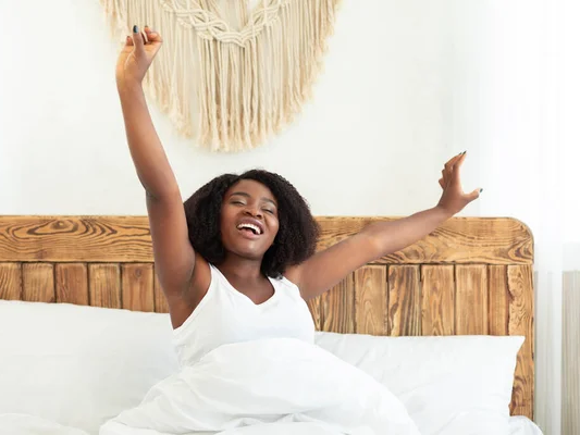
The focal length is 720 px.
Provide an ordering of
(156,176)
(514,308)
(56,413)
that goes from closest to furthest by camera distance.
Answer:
(156,176)
(56,413)
(514,308)

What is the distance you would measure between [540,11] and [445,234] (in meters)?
0.59

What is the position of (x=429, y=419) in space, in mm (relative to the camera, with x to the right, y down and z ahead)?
(285, 413, 1474)

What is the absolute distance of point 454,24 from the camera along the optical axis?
191 cm

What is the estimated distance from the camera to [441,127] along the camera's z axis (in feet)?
6.30

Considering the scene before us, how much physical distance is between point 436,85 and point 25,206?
1.16 metres

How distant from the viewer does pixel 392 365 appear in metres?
1.60

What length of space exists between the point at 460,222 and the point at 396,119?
338 mm

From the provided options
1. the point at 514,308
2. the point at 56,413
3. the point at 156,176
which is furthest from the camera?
the point at 514,308

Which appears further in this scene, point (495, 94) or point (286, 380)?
point (495, 94)

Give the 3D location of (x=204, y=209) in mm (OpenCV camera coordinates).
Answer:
(-166, -16, 1396)

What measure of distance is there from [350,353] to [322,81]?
0.74 metres

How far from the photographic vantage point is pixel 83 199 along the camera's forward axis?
1.96 metres

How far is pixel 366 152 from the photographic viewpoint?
194 cm

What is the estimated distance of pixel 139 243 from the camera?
181cm

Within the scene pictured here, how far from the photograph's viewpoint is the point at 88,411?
1489 millimetres

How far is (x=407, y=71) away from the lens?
1.93 metres

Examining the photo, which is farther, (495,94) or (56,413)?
(495,94)

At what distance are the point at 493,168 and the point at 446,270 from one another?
300 millimetres

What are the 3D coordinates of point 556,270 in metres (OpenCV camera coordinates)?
(0.64, 0.13, 1.73)

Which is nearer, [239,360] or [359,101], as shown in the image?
[239,360]

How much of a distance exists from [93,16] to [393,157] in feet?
2.93

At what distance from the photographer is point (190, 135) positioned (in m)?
1.94
